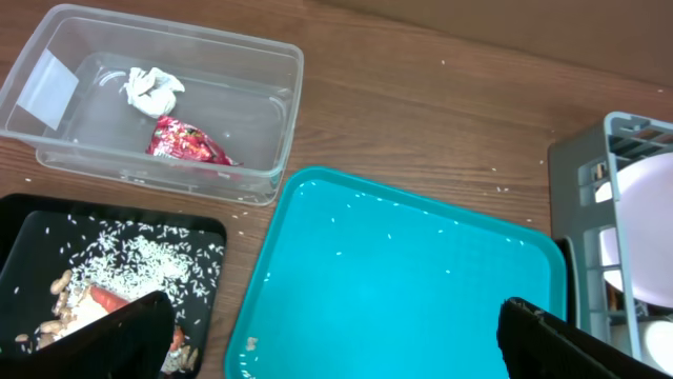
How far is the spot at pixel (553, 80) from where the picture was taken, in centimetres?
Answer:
61.5 centimetres
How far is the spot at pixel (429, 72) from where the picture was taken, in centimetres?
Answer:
58.6 centimetres
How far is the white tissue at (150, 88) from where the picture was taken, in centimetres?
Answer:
47.0 centimetres
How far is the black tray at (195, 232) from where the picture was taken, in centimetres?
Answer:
44.2 centimetres
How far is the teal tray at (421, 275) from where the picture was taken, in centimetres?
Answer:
45.9 centimetres
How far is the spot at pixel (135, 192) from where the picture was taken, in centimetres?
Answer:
45.2 centimetres
